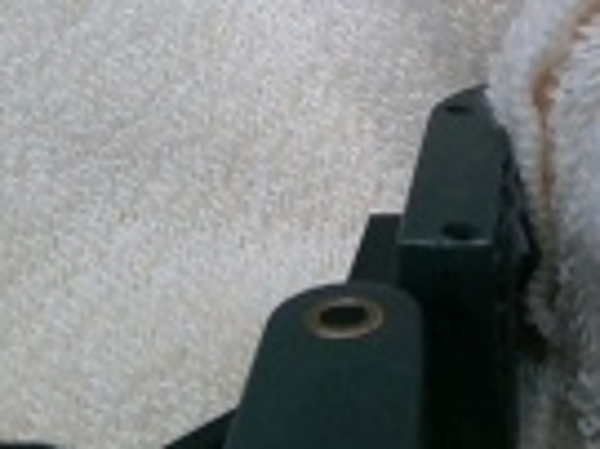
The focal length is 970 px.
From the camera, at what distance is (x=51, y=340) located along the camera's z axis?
0.404ft

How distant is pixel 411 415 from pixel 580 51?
34 millimetres

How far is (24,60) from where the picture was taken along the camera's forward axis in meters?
0.149

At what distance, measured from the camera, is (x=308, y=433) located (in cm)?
6.1

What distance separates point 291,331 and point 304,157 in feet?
0.196

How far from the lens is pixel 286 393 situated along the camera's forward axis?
0.064m

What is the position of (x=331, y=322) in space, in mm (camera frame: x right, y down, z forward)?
(3, 7, 72)

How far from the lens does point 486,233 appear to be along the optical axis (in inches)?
2.89

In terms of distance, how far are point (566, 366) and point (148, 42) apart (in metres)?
0.085

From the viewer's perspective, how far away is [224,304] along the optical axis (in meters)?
0.120

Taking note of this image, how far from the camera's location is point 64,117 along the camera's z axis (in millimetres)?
142

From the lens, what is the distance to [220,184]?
5.13 inches

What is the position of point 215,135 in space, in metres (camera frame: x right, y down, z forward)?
(-0.011, -0.012, 0.134)

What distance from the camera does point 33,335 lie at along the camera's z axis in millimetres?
125

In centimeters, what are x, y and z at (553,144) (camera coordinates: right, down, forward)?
(2.1, -0.7, 7.9)
